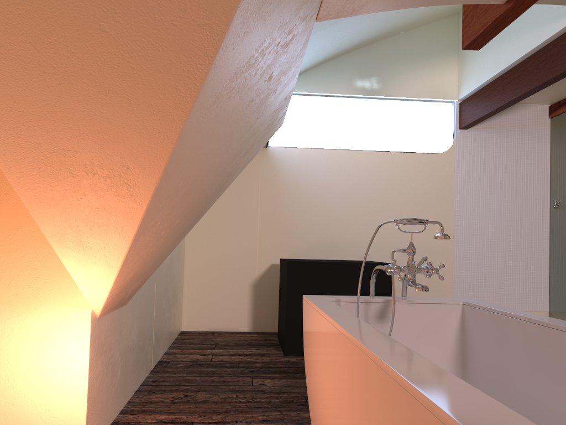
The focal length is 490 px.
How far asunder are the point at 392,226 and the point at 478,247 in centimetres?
97

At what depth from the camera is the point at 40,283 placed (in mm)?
1982

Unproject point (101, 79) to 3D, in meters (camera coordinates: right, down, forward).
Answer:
(-0.37, -0.31, 0.98)

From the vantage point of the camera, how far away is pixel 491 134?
17.5 feet

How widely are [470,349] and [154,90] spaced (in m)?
1.74

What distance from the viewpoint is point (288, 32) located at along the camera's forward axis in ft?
4.24

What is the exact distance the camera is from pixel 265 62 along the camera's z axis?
4.31ft

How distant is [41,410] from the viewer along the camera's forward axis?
1.98 metres

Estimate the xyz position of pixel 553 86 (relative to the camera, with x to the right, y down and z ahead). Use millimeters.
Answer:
(2650, -1429, 4797)

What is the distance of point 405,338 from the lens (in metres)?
2.16

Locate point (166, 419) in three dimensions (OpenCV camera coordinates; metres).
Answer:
(-0.59, 0.95, 2.47)

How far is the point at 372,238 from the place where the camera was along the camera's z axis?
204 centimetres

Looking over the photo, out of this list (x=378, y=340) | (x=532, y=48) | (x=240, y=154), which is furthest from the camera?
(x=532, y=48)

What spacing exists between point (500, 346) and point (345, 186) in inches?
135

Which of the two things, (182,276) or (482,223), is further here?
(482,223)

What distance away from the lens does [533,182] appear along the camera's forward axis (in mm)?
5320

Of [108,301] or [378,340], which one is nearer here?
[378,340]

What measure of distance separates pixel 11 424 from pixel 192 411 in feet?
2.92

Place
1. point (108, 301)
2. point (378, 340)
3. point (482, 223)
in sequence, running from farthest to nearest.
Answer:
1. point (482, 223)
2. point (108, 301)
3. point (378, 340)

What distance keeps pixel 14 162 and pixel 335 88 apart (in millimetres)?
4434

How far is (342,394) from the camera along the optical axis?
4.49ft

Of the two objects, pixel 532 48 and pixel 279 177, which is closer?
pixel 532 48

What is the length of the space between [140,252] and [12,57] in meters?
0.95
